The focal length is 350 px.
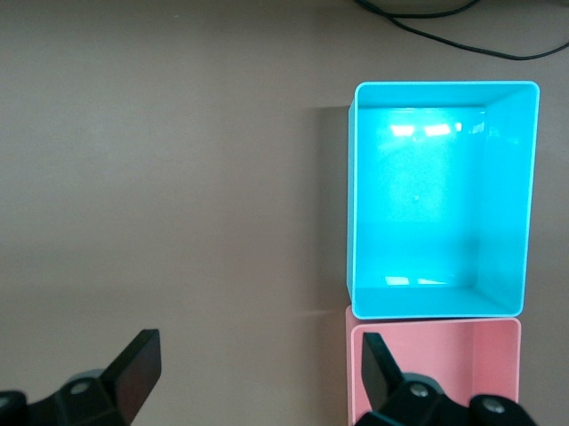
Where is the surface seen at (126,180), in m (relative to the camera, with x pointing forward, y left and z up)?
(0.559, 0.261, 0.055)

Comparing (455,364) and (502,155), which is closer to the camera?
(502,155)

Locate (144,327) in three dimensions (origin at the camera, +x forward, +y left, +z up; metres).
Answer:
(0.587, 0.244, -0.195)

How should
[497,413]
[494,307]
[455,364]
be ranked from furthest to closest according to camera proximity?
[455,364] → [494,307] → [497,413]

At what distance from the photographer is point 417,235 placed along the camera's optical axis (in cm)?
56.8

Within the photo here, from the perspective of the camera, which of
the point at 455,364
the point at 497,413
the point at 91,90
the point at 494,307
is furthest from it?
the point at 455,364

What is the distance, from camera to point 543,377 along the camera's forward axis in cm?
59.6

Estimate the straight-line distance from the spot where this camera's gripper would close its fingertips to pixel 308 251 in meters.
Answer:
0.41

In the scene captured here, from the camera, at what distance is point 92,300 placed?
22.92 inches

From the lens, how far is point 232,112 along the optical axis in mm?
546

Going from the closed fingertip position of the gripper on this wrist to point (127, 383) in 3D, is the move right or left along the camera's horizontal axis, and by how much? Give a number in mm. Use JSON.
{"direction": "left", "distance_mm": 45}

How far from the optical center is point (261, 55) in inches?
21.12

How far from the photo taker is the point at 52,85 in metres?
0.54

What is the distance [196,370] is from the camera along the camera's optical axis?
59.6cm

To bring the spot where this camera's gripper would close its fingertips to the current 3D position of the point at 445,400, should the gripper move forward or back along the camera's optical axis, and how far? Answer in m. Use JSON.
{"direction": "back", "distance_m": 0.060}

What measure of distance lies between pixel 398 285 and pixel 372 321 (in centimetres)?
11.4

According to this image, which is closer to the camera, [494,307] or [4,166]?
[494,307]

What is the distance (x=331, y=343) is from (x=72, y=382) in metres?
0.53

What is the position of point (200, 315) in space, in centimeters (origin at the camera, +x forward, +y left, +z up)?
(58.5, 14.7, -17.2)

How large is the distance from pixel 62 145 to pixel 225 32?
0.32 meters

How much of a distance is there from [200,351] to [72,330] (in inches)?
8.80

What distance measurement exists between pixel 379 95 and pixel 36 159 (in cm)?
54.8

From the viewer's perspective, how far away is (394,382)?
0.11m

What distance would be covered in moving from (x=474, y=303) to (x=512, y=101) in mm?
299

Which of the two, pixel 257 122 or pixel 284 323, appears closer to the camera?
pixel 257 122

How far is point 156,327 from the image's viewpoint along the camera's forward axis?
0.59 m

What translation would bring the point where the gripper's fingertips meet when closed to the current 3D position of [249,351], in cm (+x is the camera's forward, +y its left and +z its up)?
(42.8, 5.3, -17.8)
